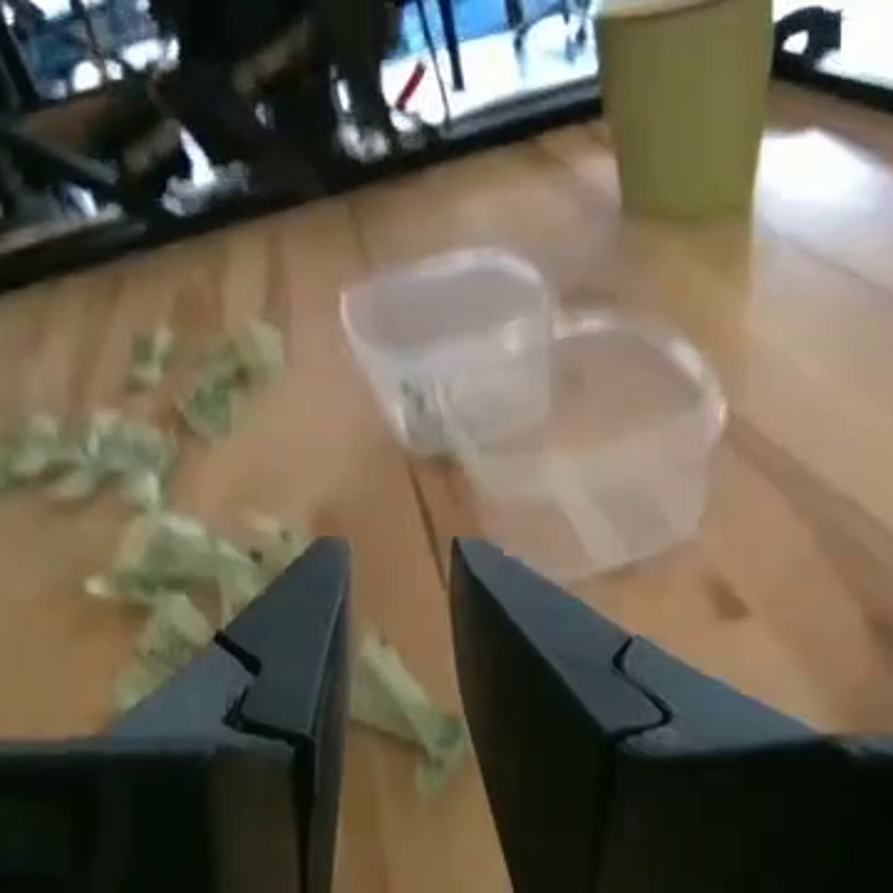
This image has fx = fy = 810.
For the fingers to point straight at the beige cup, how much horizontal and vertical travel is needed? Tell me briefly.
Approximately 16.6 centimeters to the right and 10.0 centimeters up.
How far away along the pointing direction is the beige cup from the gripper fingertips? Tell me briefly.
Around 36.5 centimeters to go.
